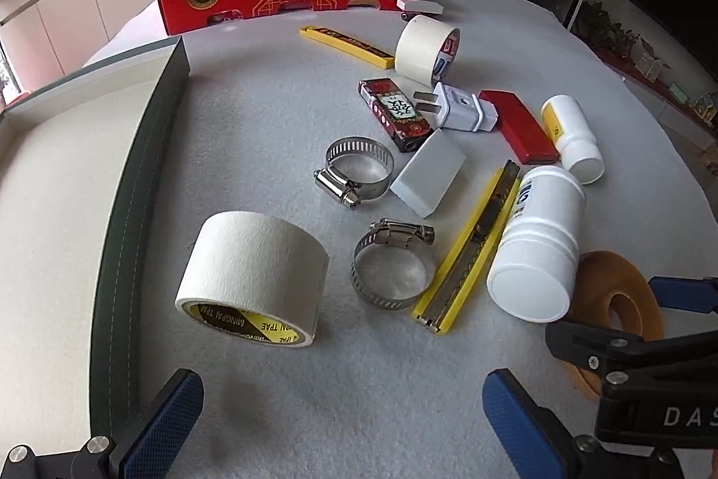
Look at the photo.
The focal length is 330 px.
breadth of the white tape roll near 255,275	4.2 cm.
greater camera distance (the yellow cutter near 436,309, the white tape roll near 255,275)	The yellow cutter.
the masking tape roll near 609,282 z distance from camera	13.2 cm.
